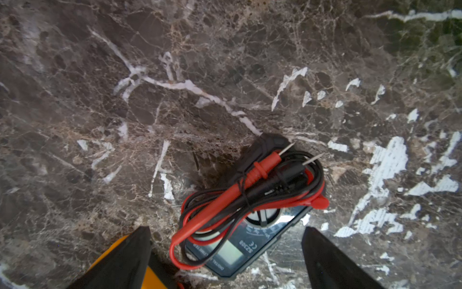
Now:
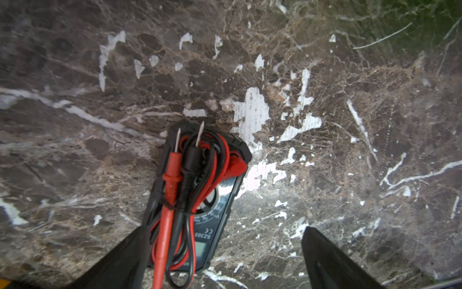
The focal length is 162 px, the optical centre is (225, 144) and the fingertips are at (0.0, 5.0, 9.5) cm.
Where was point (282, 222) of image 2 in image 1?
[381, 277]
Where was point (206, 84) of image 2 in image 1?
[357, 124]
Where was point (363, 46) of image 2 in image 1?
out of view
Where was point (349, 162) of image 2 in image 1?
out of view
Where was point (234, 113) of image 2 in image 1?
[372, 156]
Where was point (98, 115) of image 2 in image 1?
[260, 129]
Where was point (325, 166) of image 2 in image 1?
[448, 234]
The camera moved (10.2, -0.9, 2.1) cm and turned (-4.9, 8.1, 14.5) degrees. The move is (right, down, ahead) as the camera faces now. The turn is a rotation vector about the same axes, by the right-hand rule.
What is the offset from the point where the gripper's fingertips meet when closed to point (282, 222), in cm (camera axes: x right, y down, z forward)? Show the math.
Same point in image 1: (381, 277)
Lens distortion: small
Corrected for the turn = (381, 277) rotated by (4.9, -8.1, -14.5) degrees = (357, 209)
Parallax in x = 357 - 282 = 75 px
Pixels from centre = 357 - 225 = 132 px
Depth = (focal length * move right - pixels from centre * move ahead) / parallax = (162 * 10.2 - 132 * 2.1) / 75 = (1652.4 - 277.2) / 75 = 1375.2 / 75 = 18.3 cm
Right of the camera ~ 6.4 cm
Down from the camera ~ 8.3 cm
Offset = (right, down, depth) - fingertips = (6.4, 8.3, 18.3) - (0.0, 5.0, 9.5) = (6.4, 3.3, 8.8) cm
Between the fingers? no
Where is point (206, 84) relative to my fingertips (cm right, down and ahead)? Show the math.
Same point in image 1: (357, 124)
Lens distortion: small
Corrected for the turn = (357, 124) rotated by (4.9, -8.1, -14.5) degrees = (315, 85)
Parallax in x = 315 - 206 = 109 px
Pixels from centre = 315 - 225 = 90 px
Depth = (focal length * move right - pixels from centre * move ahead) / parallax = (162 * 10.2 - 90 * 2.1) / 109 = (1652.4 - 189) / 109 = 1463.4 / 109 = 13.4 cm
Right of the camera ~ -1.6 cm
Down from the camera ~ -4.7 cm
Offset = (right, down, depth) - fingertips = (-1.6, -4.7, 13.4) - (0.0, 5.0, 9.5) = (-1.6, -9.7, 3.9) cm
Between the fingers? no
